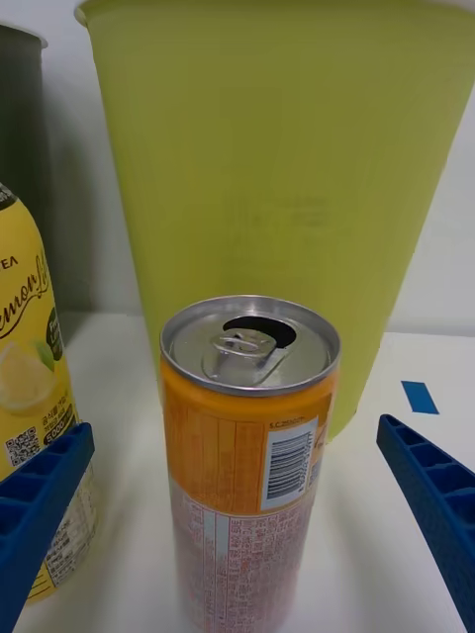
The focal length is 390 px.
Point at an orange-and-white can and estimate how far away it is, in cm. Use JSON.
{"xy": [247, 407], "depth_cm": 9.3}
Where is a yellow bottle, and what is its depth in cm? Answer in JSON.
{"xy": [37, 399], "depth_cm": 13.2}
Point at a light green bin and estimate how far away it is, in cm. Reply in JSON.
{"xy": [322, 156], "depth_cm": 15.1}
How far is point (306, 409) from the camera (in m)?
0.098
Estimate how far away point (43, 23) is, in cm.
28.6
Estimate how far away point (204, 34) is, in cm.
12.9
